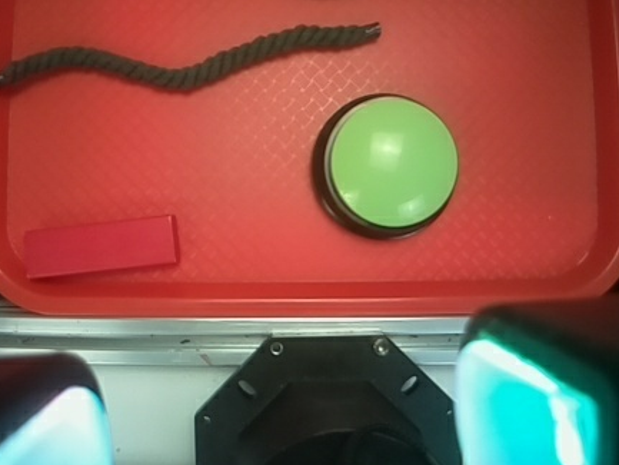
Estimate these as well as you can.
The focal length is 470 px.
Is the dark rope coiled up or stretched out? Stretched out, slightly wavy
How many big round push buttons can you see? Just one
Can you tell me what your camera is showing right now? I see a red tray holding a dark twisted rope, a round green button and a red rectangular block, with parts of my gripper at the bottom edge.
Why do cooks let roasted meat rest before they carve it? Resting helps the meat hold on to its juices when it is cut.
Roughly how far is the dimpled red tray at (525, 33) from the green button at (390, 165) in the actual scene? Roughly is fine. approx. 0.14m
